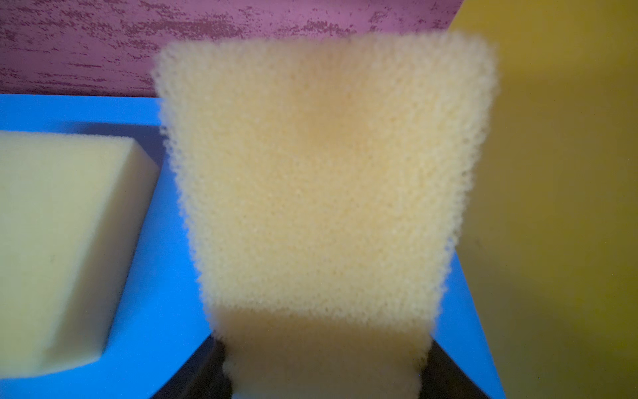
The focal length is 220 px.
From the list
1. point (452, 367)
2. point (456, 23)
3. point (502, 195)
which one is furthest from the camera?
point (456, 23)

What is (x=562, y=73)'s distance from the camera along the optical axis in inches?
3.43

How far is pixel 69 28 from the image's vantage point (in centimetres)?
24.6

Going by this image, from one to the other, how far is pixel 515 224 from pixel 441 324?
0.064m

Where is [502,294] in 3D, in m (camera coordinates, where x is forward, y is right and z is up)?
(0.115, 0.096, -0.048)

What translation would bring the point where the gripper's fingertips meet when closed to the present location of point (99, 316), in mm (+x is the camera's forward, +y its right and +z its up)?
(6, -96, -1)

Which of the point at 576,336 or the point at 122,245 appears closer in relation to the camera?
the point at 576,336

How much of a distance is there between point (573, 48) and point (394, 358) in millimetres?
122

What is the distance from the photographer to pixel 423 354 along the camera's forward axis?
0.068 meters

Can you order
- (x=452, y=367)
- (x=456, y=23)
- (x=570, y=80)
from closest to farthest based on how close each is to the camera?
(x=452, y=367), (x=570, y=80), (x=456, y=23)

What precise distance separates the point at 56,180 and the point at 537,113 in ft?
0.726

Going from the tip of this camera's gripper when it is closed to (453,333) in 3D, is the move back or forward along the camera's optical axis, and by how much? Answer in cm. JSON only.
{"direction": "forward", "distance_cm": 3.0}

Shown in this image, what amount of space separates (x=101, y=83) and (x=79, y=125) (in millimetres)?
223

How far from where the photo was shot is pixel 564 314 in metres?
0.089

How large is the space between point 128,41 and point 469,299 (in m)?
0.404

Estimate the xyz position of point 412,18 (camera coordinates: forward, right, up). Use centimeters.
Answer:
(25.3, 11.1, 18.6)

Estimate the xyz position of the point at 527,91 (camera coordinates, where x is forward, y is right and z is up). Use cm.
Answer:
(10.0, 9.5, 4.3)

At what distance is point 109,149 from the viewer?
117mm

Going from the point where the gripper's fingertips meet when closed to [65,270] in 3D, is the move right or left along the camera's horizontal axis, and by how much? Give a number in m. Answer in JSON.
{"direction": "left", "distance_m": 0.101}

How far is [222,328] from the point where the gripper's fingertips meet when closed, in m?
0.041

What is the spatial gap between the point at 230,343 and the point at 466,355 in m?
0.126

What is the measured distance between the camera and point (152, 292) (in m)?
0.118

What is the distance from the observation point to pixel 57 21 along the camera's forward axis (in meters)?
0.241

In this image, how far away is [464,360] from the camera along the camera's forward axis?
4.71 inches

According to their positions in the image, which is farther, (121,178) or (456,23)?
(456,23)

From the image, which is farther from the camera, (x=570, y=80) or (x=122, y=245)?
(x=122, y=245)

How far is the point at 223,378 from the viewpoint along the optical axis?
0.078m
